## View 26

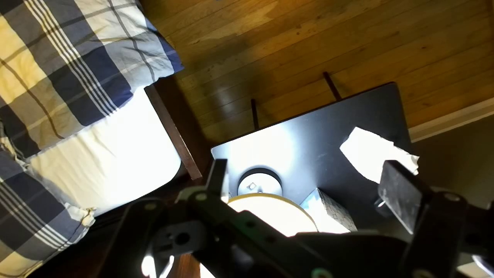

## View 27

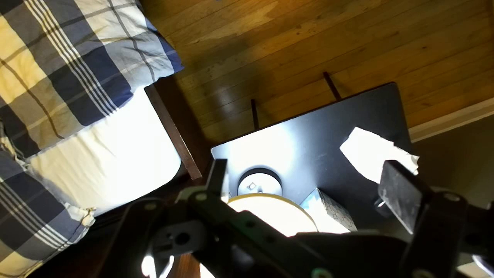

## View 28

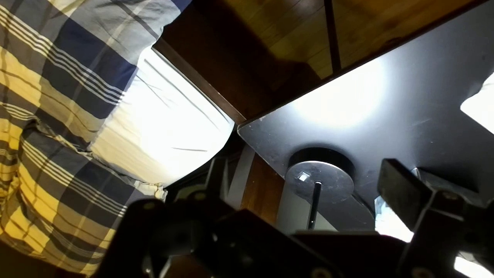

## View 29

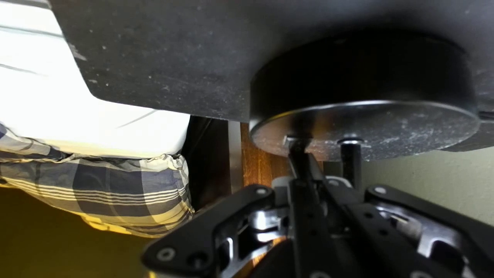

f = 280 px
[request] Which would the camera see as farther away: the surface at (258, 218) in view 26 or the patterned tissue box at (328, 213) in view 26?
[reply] the patterned tissue box at (328, 213) in view 26
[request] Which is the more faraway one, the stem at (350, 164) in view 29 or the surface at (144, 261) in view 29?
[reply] the stem at (350, 164) in view 29
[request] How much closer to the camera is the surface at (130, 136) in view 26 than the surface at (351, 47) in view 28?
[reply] 0.263 metres
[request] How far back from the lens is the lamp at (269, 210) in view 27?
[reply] approx. 0.510 metres
